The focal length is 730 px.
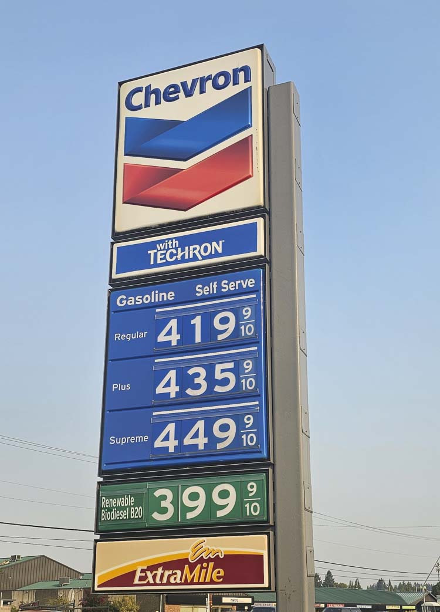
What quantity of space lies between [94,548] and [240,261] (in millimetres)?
5241

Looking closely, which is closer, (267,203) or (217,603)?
(267,203)

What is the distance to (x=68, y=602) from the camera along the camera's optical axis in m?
66.8

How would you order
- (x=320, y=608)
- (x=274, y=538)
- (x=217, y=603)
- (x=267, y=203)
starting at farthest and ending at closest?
(x=320, y=608) → (x=217, y=603) → (x=267, y=203) → (x=274, y=538)

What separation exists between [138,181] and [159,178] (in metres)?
0.45

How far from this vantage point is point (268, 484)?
35.6 feet

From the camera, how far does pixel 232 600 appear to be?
1936cm

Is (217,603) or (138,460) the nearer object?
(138,460)

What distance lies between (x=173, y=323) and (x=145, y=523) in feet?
10.8

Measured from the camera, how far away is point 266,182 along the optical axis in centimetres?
1296

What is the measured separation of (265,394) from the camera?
37.1 feet

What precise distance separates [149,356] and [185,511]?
2632 mm

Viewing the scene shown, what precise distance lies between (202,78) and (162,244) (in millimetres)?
3482

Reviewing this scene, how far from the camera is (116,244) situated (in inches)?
538

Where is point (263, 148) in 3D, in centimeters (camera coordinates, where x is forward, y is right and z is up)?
(1308, 77, 281)

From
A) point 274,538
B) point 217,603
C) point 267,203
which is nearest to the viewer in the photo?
point 274,538

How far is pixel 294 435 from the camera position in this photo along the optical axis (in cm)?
1106

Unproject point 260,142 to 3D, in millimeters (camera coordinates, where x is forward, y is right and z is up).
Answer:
(13117, 719, 2918)

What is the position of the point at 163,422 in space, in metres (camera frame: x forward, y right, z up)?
(11.77, -0.91, -1.87)

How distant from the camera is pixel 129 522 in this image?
11.5m

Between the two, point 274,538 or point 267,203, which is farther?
point 267,203

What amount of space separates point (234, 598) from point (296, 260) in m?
11.7

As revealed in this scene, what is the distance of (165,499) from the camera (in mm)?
11406
